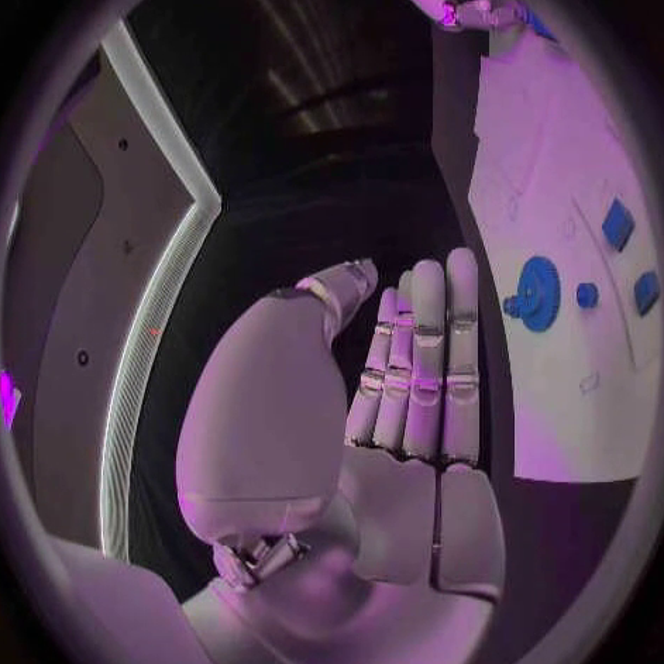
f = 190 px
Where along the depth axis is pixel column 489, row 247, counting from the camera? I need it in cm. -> Approximately 21.9 centimetres.
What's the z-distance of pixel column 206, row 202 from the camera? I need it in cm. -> Approximately 137.3 centimetres.
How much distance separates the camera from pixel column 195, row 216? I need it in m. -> Approximately 1.309 metres.
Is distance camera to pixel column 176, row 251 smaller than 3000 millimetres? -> Yes.
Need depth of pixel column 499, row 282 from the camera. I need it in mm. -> Approximately 201 millimetres.
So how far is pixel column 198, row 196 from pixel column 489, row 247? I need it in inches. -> Approximately 78.3 inches.
